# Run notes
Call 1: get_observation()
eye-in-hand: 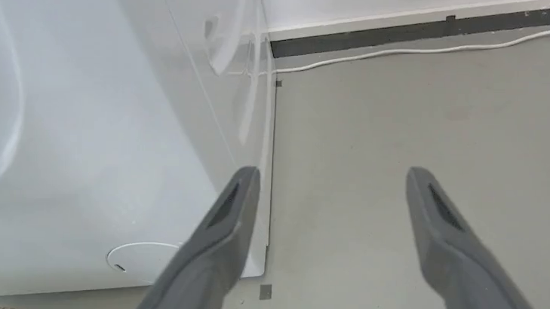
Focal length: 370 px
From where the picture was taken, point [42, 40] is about 23.1 centimetres away.
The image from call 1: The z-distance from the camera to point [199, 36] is 32.8 centimetres.
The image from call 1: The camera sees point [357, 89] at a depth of 72.9 centimetres.
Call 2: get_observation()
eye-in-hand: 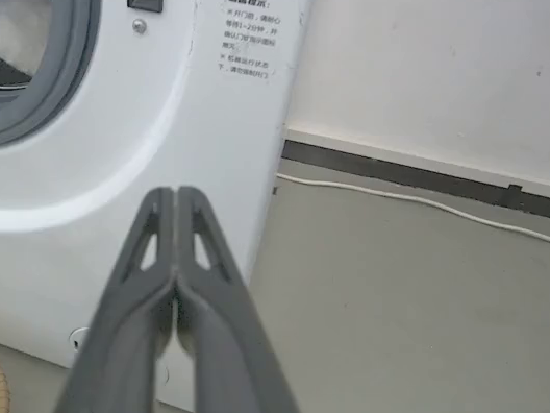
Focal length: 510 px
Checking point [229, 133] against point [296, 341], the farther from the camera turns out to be point [296, 341].
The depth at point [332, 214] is 89.6 centimetres.
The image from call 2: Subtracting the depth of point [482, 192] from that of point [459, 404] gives -25.6 centimetres.
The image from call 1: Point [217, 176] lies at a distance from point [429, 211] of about 26.0 centimetres.
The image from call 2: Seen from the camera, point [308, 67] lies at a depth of 86.3 centimetres.
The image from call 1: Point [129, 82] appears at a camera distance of 25.1 centimetres.
